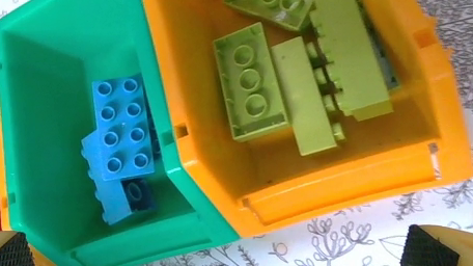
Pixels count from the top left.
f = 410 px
how far ahead along the gripper direction is the green bin located at (x=44, y=103) Answer: 18.6 centimetres
How far is the green bin located at (x=44, y=103) displaced sideways from the gripper fingers? Answer: 11.8 centimetres left
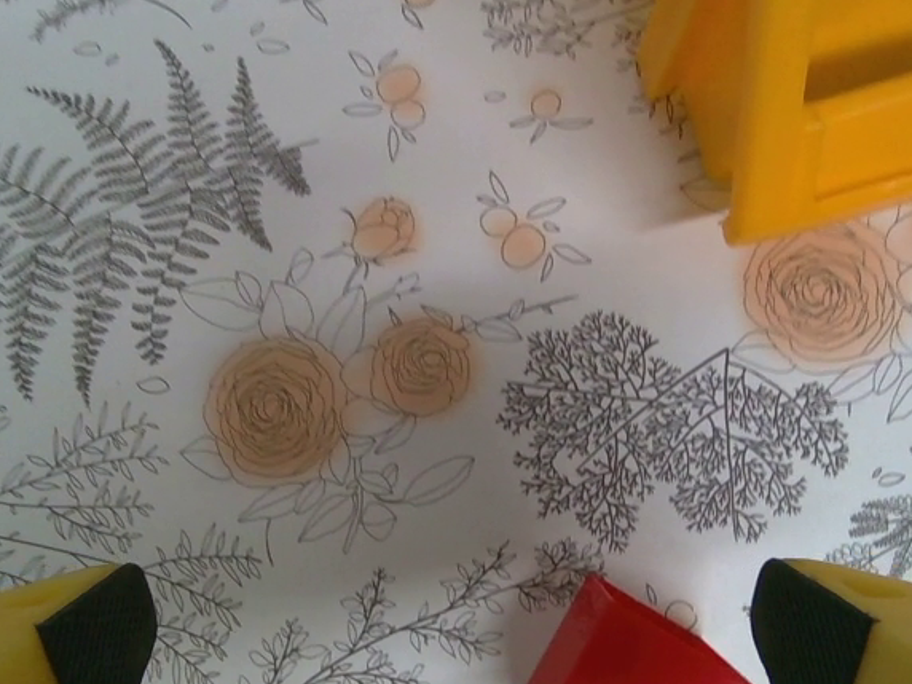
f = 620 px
how far ahead along the gripper direction is the red brick located at (x=633, y=680) Answer: 1.6 centimetres
How far is the red brick located at (x=633, y=680) displaced sideways from the gripper fingers? Answer: 3.8 centimetres right
